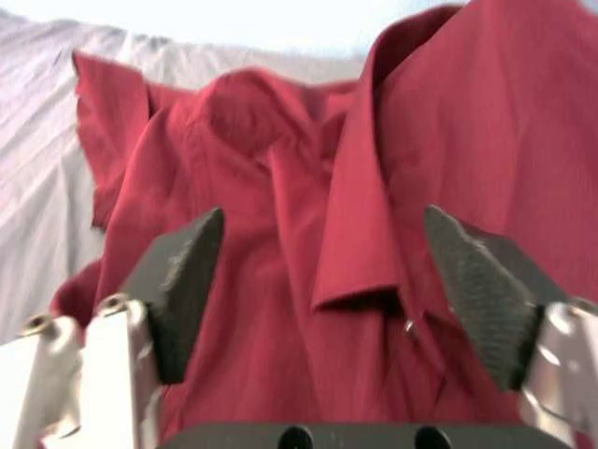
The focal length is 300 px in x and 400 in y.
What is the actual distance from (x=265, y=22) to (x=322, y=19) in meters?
0.097

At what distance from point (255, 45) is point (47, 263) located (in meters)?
0.369

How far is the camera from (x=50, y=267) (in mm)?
258

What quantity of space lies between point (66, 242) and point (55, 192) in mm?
72

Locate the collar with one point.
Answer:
(365, 234)

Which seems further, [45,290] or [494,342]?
[45,290]

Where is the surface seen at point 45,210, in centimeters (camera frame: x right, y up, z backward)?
(-25.2, 1.1, -30.1)

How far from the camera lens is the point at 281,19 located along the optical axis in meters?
0.445

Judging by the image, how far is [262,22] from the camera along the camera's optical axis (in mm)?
464

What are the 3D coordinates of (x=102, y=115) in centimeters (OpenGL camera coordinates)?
(-21.8, 9.3, -33.8)

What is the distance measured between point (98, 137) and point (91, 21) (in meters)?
0.447

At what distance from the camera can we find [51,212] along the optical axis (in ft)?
0.977

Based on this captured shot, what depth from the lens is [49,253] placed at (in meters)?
0.267

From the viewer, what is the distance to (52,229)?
28.4cm

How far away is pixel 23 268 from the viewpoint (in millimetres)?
263

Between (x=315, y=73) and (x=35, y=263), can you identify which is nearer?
(x=35, y=263)

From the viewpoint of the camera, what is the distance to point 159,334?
0.238ft

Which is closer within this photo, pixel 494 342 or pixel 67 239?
pixel 494 342
